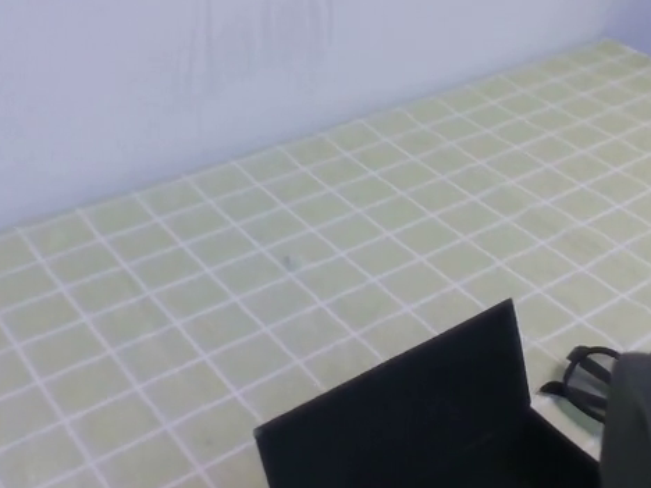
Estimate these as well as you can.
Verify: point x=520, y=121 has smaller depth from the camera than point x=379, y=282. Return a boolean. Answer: False
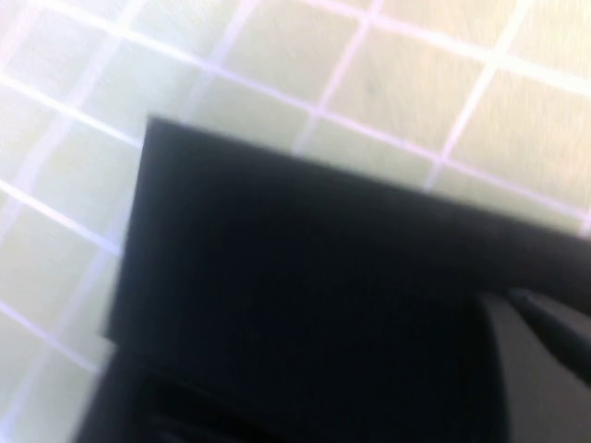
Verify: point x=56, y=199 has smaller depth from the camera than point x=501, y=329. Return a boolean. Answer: False
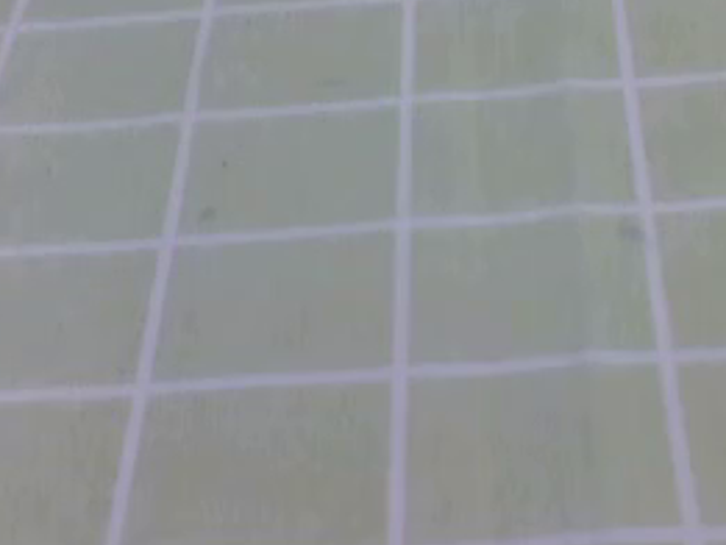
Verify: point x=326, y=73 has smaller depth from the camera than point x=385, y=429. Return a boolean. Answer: False
